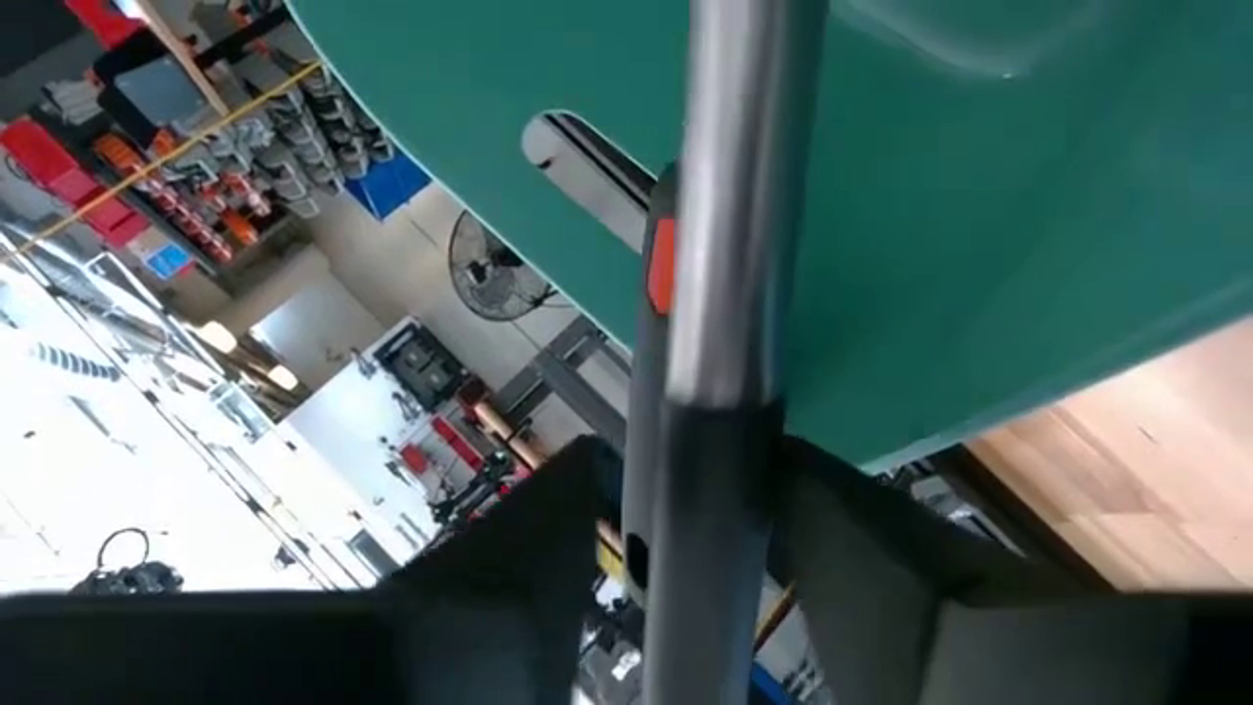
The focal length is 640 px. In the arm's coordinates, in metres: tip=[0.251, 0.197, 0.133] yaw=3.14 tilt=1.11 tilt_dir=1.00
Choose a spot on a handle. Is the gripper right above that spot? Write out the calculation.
Handle: pixel (697, 488)
Spot straight below the gripper: (690, 469)
Error right in the picture ~ 0.004 m
Error up in the picture ~ 0.012 m, after correcting for the viewing angle (in raw pixels, the point is below the landing spot)
Picture right, in the arm's axes = (cos(yaw), sin(yaw)) = (cos(3.14), sin(3.14)) = (-1.000, 0.002)
Picture up, in the arm's axes = (-sin(yaw), cos(yaw)) = (-0.002, -1.000)
Move = error right * picture right + error up * picture up = 0.004 * (-1.000, 0.002) + 0.012 * (-0.002, -1.000) = (-0.004, -0.012) m
Target = tip + move = (0.251, 0.197) + (-0.004, -0.012) = (0.247, 0.185) m
Length of the move = sqrt((-0.004)**2 + (-0.012)**2) = 0.013 m
Lined up (within 0.02 m)? 0.013 < 0.02, so yes
